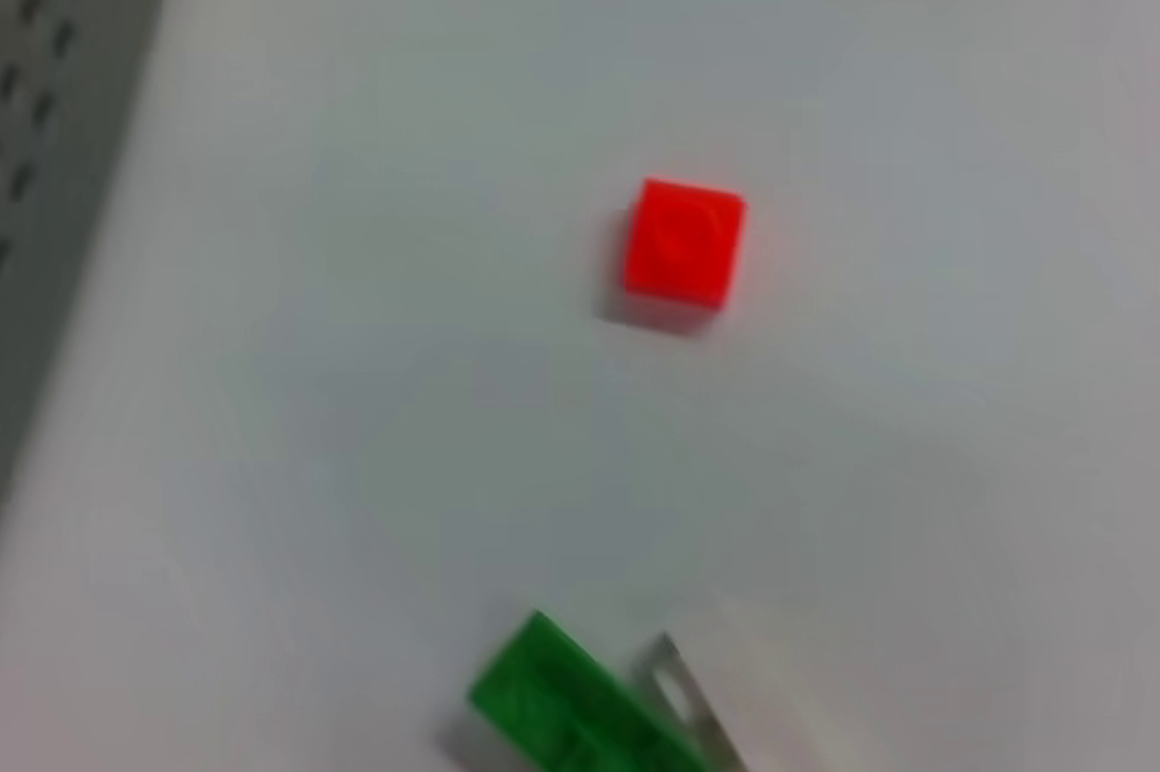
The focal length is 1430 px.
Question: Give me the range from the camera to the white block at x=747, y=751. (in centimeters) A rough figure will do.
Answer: 19 cm.

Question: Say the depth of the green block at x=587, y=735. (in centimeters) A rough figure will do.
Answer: 20 cm.

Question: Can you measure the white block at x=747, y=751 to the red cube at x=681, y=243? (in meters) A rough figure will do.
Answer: 0.07 m.

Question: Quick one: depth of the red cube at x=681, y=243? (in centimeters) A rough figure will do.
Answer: 21 cm.

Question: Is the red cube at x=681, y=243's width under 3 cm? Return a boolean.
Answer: True

